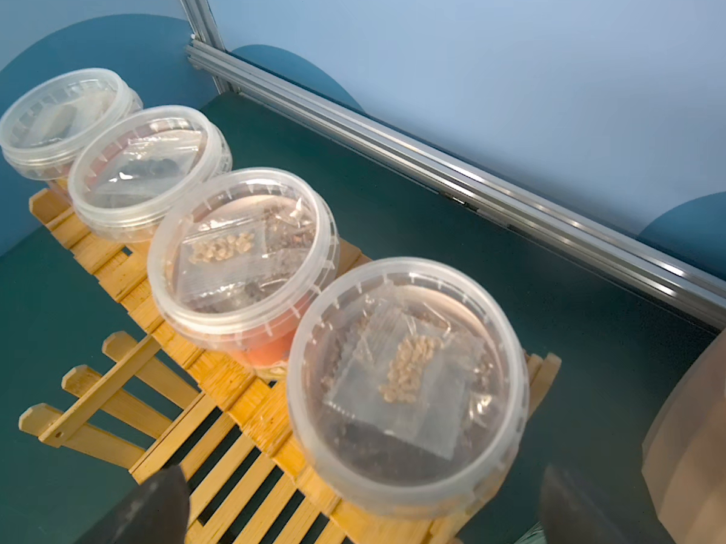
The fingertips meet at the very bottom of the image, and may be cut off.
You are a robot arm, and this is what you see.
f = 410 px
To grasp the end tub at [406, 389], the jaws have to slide right.
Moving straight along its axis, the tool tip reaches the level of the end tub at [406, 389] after 3 cm.
